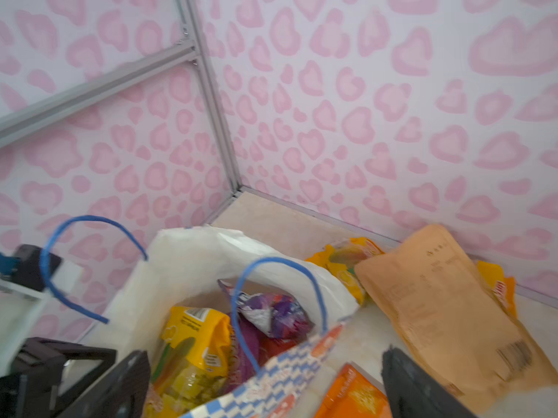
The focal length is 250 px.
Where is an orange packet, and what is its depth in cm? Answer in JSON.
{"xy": [353, 416], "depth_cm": 36.8}
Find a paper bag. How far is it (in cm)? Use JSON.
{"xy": [476, 349], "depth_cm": 36.0}
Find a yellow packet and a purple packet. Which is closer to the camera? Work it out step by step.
Yellow packet: pixel (343, 254), depth ~ 51.8 cm
Purple packet: pixel (267, 305), depth ~ 37.8 cm
Comparison: 37.8 < 51.8
Answer: purple packet
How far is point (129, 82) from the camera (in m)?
0.499
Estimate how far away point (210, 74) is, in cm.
64.7
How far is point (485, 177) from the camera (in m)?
0.424
